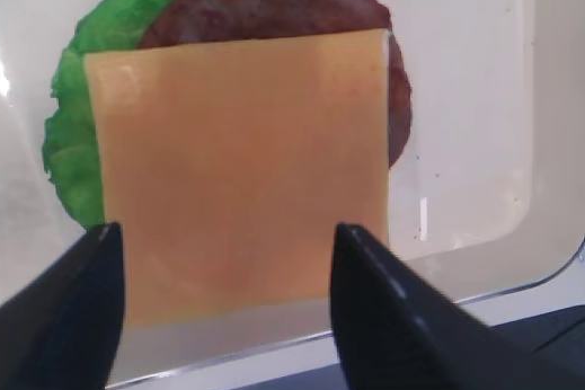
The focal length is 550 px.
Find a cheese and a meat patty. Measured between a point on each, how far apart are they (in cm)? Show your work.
Cheese: at (240, 148), depth ≈ 16.0 cm
Meat patty: at (285, 2), depth ≈ 16.4 cm
Offset in the image plane ≈ 4.5 cm
Depth offset = 16.4 - 16.0 = 0.4 cm
Distance = √(offset in the image plane² + depth offset²) = √(4.5² + 0.4²) = 4.5 cm
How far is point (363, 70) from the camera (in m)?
0.16
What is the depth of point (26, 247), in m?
0.21
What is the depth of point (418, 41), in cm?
21.8
